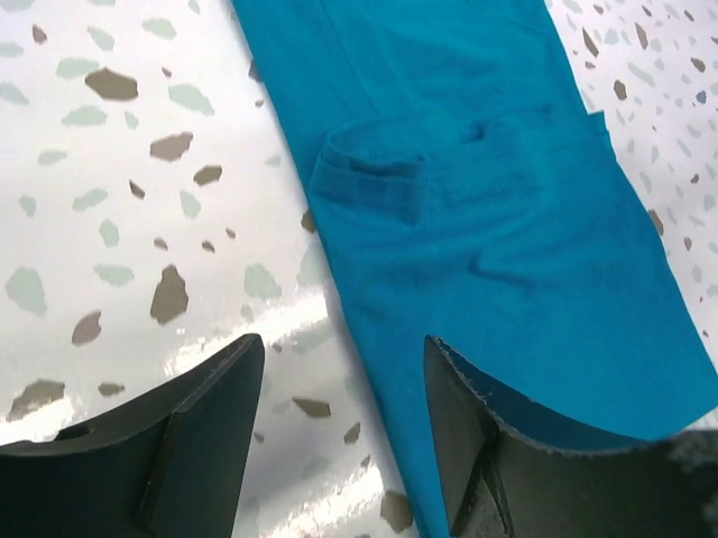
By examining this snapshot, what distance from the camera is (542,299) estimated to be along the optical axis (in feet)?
0.82

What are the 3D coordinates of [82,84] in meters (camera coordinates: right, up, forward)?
(-0.127, 0.084, 0.193)

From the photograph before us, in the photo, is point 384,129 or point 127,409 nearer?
point 127,409

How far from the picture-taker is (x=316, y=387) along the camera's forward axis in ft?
0.65

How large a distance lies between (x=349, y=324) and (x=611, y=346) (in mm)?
168

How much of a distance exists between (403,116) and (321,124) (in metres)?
0.05

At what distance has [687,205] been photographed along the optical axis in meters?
0.34

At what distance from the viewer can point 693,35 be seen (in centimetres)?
41.6

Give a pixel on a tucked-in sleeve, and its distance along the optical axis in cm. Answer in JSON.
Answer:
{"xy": [370, 173], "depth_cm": 21.8}

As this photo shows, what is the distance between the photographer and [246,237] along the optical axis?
0.20m

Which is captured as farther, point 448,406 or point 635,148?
point 635,148

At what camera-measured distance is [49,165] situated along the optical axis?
0.591 ft

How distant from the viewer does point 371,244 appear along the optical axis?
0.22 meters

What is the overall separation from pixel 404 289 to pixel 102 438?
0.17 m

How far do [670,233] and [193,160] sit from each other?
331 mm

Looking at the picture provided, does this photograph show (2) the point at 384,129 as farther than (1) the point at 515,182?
No

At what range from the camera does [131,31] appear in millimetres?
208

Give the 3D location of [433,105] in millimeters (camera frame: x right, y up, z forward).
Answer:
(40, 98, 257)
